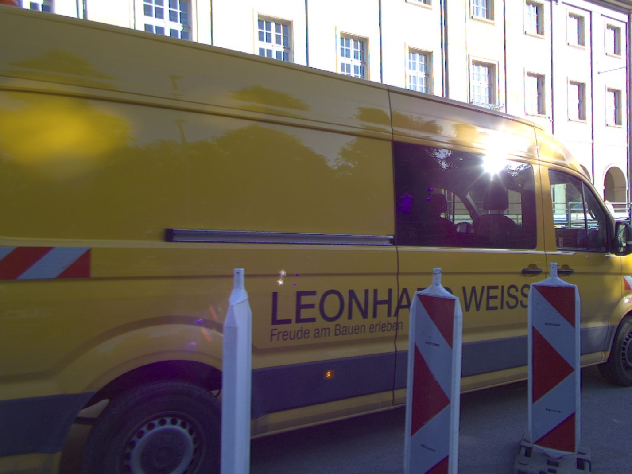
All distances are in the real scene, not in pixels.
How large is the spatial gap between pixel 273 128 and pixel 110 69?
87 cm

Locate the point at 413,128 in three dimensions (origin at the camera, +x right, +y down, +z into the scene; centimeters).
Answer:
(71, -75, 309)

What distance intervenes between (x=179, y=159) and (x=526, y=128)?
115 inches

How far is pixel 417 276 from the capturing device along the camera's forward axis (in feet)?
9.90

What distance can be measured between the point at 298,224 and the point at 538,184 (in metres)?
2.30

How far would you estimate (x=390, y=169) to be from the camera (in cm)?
295

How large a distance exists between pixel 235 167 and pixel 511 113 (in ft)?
7.92

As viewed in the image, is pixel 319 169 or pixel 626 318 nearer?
pixel 319 169

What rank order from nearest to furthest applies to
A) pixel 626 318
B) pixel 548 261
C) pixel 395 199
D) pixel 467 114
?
pixel 395 199 < pixel 548 261 < pixel 467 114 < pixel 626 318

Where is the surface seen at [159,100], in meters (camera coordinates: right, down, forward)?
(-0.82, -0.69, 2.38)

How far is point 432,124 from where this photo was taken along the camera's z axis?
3.18 m

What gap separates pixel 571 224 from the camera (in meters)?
2.60

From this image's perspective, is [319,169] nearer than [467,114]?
Yes

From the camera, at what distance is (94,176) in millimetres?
2242

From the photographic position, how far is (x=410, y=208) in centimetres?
289

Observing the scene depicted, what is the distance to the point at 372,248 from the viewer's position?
288 cm

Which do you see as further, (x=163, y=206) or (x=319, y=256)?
(x=319, y=256)

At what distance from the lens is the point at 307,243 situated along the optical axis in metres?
2.68

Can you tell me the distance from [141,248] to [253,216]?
1.97 ft

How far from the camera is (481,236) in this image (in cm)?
331

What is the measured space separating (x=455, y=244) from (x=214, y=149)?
183cm

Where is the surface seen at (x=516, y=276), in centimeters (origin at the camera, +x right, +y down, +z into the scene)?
(152, 29, 317)

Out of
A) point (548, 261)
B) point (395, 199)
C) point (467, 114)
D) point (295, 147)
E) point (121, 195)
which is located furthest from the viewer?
point (467, 114)
